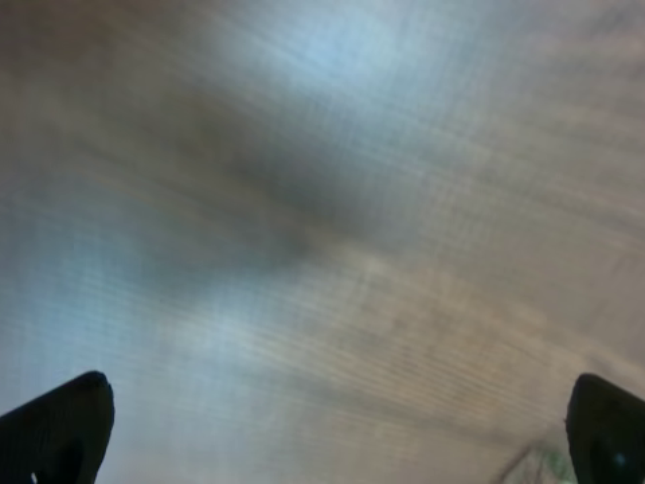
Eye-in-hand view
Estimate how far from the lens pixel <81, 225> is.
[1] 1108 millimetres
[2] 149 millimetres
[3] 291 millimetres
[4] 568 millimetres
2
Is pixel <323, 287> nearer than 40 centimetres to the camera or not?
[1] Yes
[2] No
1
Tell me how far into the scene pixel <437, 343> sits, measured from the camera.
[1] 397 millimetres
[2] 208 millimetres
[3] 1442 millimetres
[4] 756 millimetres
2
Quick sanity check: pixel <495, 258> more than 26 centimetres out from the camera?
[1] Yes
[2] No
2
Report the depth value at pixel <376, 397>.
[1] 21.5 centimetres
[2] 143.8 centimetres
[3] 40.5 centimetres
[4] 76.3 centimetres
1
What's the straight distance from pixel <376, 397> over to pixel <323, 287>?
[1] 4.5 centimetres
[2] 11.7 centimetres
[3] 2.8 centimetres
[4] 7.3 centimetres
4
